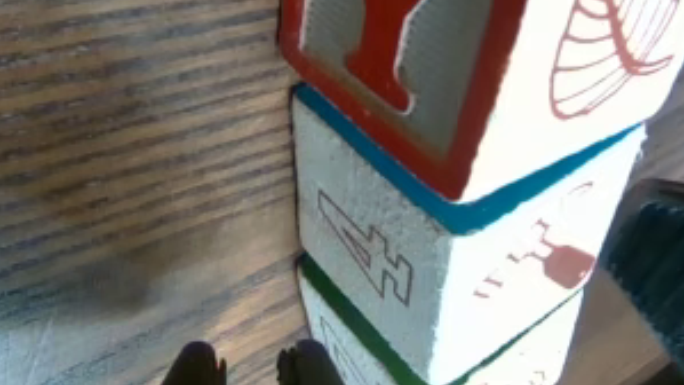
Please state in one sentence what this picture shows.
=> The picture shows a close view of decorated toy blocks in a row against a wood-grained surface, with dark gripper parts at the edges.
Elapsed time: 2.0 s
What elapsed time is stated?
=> The stated elapsed time is 2.0 s.
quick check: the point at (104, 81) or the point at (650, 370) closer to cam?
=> the point at (104, 81)
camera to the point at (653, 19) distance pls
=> 6.8 centimetres
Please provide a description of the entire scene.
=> Three light-coloured toy blocks with printed designs are lined up touching one another, with red, blue and green coloured edges. A brown wood-grained surface fills the left side of the view. Dark parts, apparently belonging to the gripper, appear at the bottom and right edges.
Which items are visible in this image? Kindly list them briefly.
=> Three toy blocks, a wood-grained surface, dark gripper parts
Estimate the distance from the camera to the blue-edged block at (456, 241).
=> 7.6 centimetres
